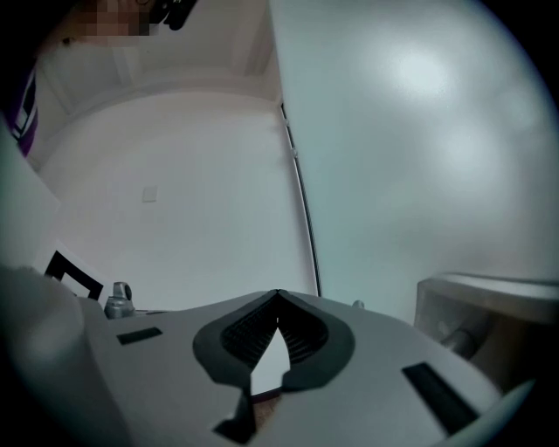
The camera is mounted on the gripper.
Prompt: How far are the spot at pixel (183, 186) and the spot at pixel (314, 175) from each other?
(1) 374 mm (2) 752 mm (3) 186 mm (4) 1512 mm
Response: (2)

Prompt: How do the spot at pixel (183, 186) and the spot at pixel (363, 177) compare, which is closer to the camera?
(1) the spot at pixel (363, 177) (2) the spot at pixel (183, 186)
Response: (1)

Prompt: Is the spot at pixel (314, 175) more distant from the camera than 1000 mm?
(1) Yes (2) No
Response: (2)

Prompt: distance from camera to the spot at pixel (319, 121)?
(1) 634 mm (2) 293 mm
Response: (1)

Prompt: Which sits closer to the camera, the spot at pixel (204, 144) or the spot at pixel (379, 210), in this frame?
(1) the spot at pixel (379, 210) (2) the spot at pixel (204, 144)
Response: (1)

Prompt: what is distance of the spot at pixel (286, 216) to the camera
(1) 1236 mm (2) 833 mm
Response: (2)

